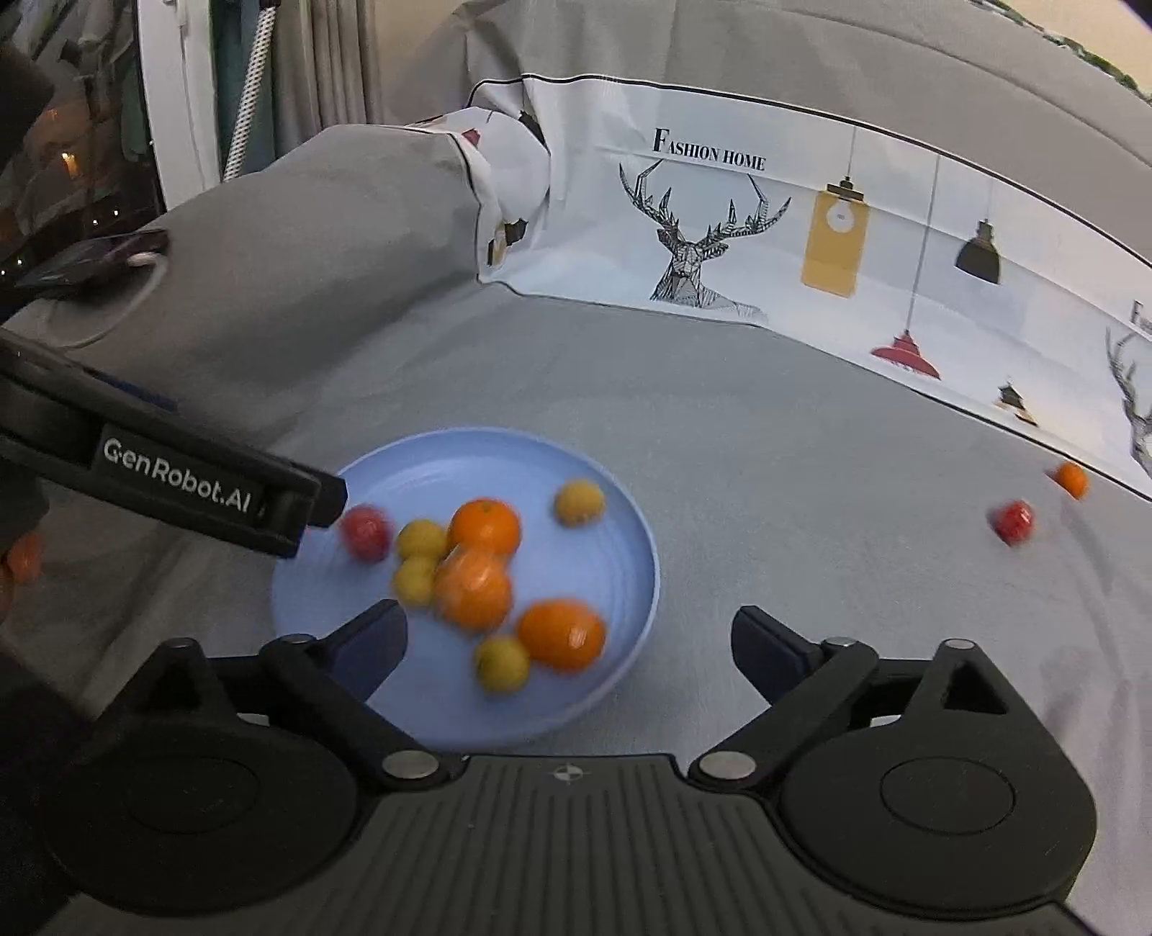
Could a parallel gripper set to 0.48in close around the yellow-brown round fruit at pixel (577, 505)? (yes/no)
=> No
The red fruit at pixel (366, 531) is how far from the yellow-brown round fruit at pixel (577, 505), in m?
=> 0.116m
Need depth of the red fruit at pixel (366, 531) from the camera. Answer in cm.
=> 27.0cm
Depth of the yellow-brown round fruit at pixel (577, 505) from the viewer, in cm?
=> 29.9cm
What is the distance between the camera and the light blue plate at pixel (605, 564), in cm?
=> 28.3cm
